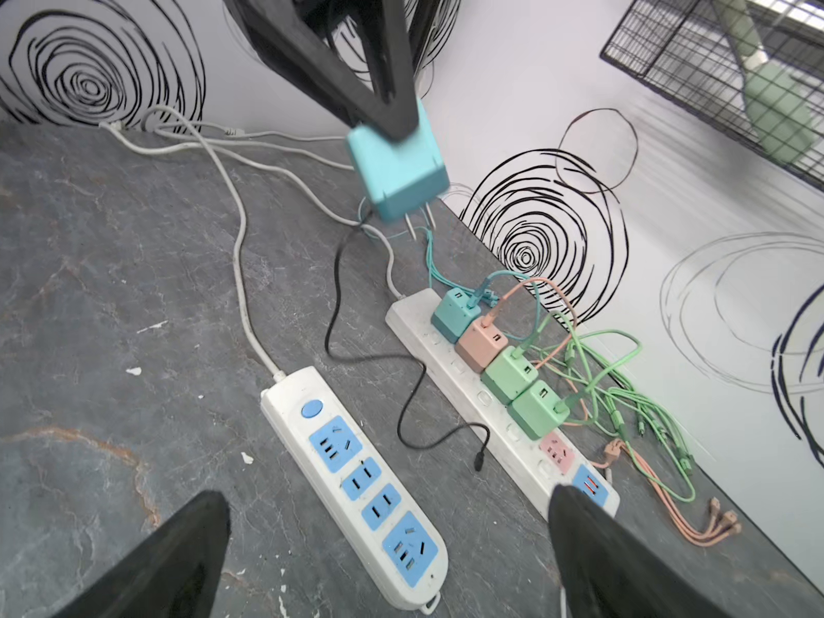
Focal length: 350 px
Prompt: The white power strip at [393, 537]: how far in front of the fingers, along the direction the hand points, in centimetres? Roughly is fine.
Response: 9 cm

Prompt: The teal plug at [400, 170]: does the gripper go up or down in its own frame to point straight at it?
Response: up

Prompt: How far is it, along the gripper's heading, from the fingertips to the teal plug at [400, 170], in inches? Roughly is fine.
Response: 5 in

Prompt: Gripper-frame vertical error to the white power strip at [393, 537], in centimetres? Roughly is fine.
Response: 17 cm down

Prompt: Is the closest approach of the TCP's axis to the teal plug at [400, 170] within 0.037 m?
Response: no

